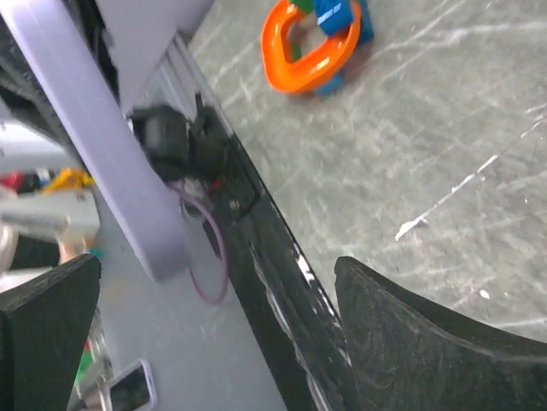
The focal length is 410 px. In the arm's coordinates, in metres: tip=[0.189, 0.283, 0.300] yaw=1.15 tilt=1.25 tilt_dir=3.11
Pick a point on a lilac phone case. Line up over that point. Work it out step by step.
Lilac phone case: pixel (54, 49)
Where the gripper would land: (491, 280)
Offset right in the picture ≈ 0.029 m (measured in the arm's xy plane; from this camera angle, the point appears left of the landing spot)
Offset up in the picture ≈ 0.041 m
Picture right, in the arm's axes = (cos(yaw), sin(yaw)) = (cos(1.15), sin(1.15)) = (0.408, 0.913)
Picture up, in the arm's axes = (-sin(yaw), cos(yaw)) = (-0.913, 0.408)
Move = offset right × picture right + offset up × picture up = 0.029 × (0.408, 0.913) + 0.041 × (-0.913, 0.408) = (-0.026, 0.043) m
Goal = tip + move = (0.189, 0.283) + (-0.026, 0.043) = (0.163, 0.326) m
Distance to move = √((-0.026)² + 0.043²) = 0.050 m
Lined up before moving (within 0.02 m)? 0.050 ≥ 0.02, so no
